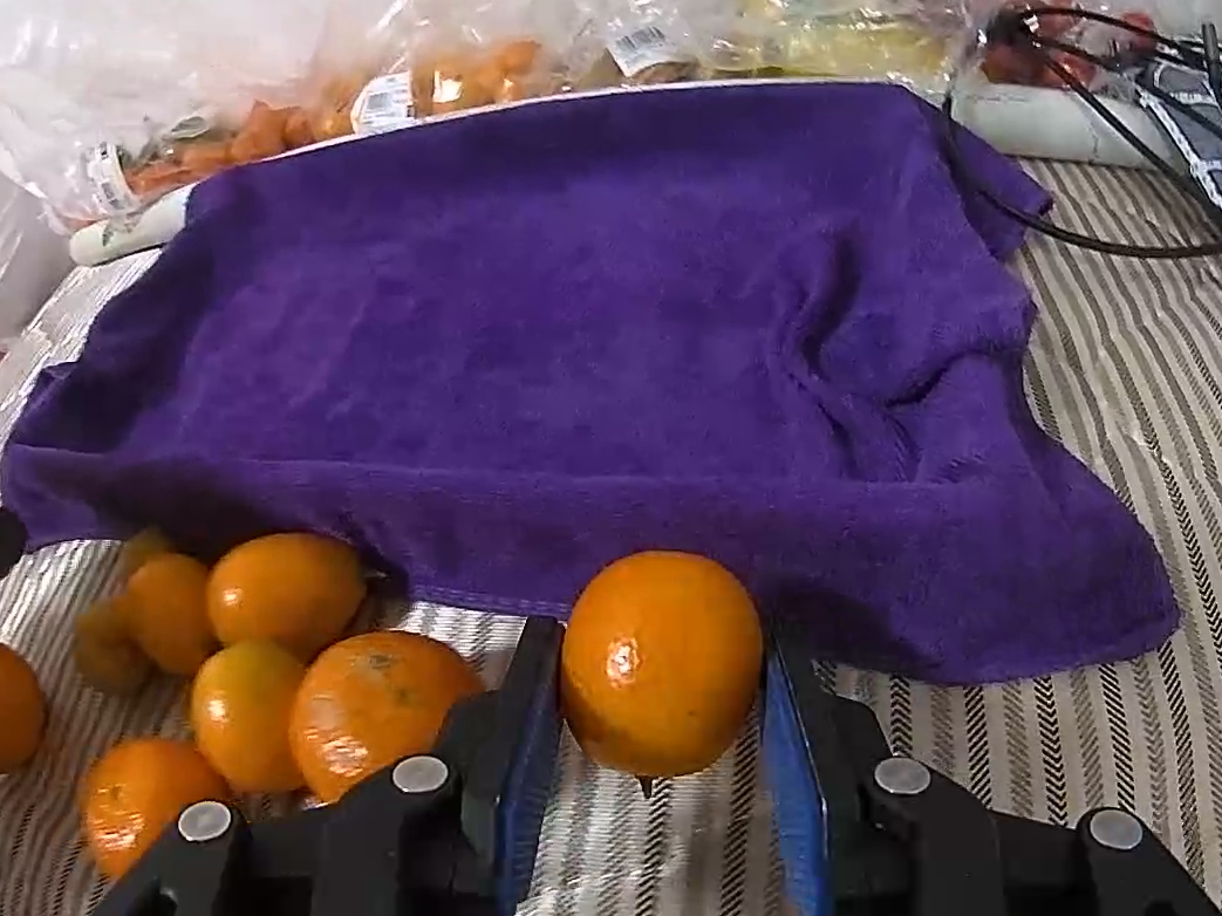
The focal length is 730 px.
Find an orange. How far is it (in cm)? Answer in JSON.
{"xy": [662, 660], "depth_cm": 9.8}
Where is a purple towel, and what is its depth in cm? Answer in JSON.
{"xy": [575, 316], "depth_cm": 22.8}
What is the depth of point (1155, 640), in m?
0.13
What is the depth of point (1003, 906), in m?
0.05
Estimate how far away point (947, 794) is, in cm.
7.0
